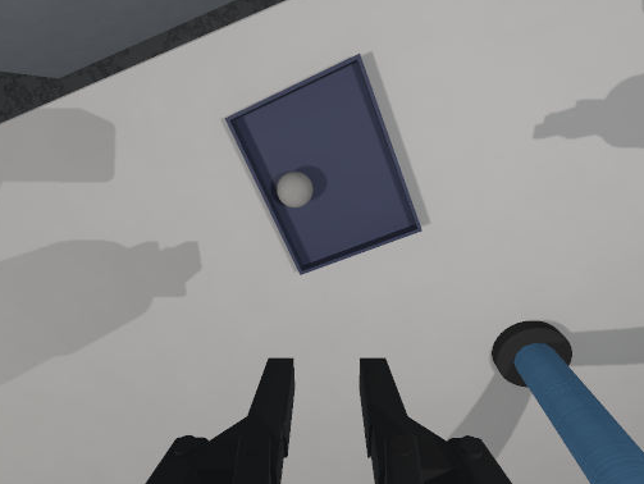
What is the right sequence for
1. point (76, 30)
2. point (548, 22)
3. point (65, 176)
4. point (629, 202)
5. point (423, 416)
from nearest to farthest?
point (548, 22)
point (629, 202)
point (65, 176)
point (423, 416)
point (76, 30)

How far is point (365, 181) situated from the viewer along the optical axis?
400 millimetres

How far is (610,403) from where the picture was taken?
1.580 ft

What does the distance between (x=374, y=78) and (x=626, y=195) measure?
0.30 meters

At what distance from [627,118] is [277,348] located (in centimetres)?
48.3

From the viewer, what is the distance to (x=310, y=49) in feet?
1.19

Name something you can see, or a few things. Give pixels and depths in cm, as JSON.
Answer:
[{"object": "ball", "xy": [295, 188], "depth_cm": 36.9}, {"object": "tray", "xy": [338, 164], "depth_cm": 39.6}]

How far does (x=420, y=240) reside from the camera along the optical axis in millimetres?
422

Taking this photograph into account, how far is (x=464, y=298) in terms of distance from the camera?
1.457ft

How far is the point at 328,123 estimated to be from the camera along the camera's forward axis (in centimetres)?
38.2

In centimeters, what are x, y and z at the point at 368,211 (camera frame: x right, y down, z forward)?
(5.4, -3.5, 41.2)

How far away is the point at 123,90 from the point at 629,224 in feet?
1.92

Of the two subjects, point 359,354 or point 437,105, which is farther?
point 359,354

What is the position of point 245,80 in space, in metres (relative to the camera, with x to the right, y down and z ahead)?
(-0.082, -0.173, 0.375)

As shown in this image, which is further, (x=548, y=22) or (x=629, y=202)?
(x=629, y=202)

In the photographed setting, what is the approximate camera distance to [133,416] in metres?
0.55

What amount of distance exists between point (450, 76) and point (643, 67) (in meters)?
0.18

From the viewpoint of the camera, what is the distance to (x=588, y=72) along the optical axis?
13.82 inches
